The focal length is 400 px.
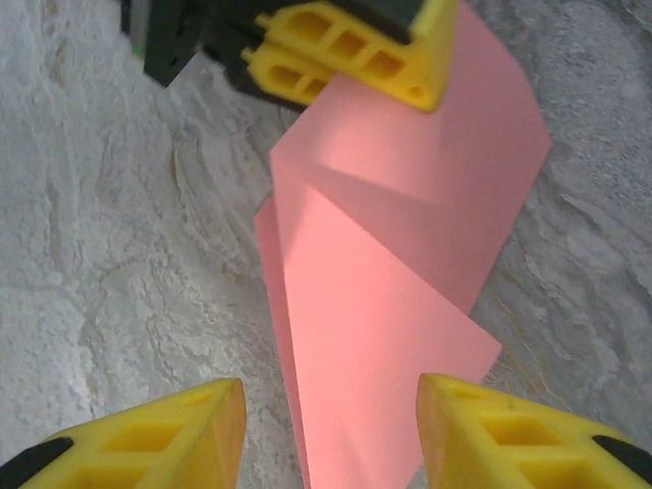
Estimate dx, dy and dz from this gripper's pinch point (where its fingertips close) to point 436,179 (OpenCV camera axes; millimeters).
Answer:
(36, -57, 41)

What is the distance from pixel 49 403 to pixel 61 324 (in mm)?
30

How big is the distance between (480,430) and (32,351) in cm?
17.0

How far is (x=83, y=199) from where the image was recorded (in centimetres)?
18.1

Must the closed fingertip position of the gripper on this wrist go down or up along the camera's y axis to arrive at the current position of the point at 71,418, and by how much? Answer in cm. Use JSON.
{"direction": "down", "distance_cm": 2.9}

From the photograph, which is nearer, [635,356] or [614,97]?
[635,356]

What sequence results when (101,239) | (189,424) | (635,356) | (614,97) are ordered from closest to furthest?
1. (189,424)
2. (635,356)
3. (101,239)
4. (614,97)

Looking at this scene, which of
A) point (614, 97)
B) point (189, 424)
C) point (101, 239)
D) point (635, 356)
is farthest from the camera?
point (614, 97)

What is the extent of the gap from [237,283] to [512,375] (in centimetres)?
11.3

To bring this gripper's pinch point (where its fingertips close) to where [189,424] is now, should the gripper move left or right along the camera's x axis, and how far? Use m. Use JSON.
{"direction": "left", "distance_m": 0.025}

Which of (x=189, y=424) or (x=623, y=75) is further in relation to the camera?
(x=623, y=75)

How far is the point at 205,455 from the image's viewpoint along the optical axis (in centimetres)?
6.6

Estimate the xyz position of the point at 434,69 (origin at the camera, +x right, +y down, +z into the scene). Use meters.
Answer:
(0.031, -0.050, 0.113)

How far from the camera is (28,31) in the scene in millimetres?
221

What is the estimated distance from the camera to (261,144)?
189 millimetres

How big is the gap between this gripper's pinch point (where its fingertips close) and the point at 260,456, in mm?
67

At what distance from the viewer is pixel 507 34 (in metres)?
0.211

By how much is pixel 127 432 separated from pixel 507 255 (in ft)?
0.491

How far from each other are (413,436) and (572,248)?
0.105m

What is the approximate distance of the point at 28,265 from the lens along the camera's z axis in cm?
17.0

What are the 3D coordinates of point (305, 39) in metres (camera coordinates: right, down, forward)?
(-0.006, -0.055, 0.105)

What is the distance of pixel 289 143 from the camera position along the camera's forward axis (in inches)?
4.38

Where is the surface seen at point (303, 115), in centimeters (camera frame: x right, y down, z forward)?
(-0.7, -3.7, 11.4)

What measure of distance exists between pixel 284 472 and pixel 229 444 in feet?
0.230

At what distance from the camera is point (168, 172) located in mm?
185

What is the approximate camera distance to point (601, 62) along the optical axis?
203 millimetres
